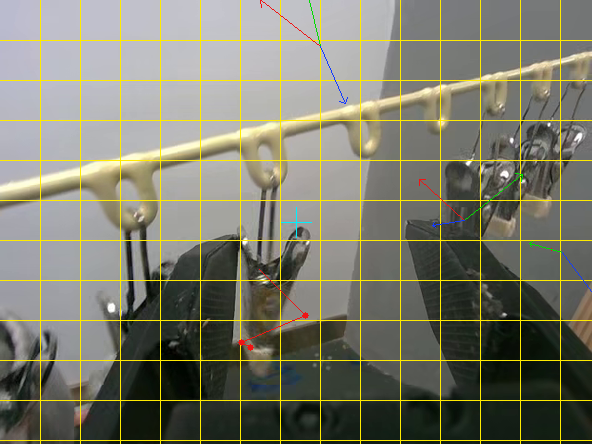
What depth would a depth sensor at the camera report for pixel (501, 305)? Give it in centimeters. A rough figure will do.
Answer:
Maybe 6 centimetres.
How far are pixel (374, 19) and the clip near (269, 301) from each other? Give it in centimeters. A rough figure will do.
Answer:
Around 87 centimetres, point to point.
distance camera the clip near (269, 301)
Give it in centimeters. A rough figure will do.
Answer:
10 centimetres from the camera.
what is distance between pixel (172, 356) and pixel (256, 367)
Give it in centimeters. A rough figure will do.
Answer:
Roughly 9 centimetres.
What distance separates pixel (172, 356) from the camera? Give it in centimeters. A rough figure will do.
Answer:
Pixel (172, 356) sits about 6 centimetres away.
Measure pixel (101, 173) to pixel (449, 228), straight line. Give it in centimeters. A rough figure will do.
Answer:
Looks like 9 centimetres.
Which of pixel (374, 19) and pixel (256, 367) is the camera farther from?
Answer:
I'd go with pixel (374, 19).
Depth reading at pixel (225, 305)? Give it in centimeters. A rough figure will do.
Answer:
I'd estimate 9 centimetres.
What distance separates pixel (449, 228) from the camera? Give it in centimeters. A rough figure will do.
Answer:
Roughly 9 centimetres from the viewpoint.
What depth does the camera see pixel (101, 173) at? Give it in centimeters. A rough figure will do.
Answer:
Roughly 10 centimetres from the viewpoint.
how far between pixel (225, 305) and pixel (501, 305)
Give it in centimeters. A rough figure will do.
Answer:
Approximately 6 centimetres.
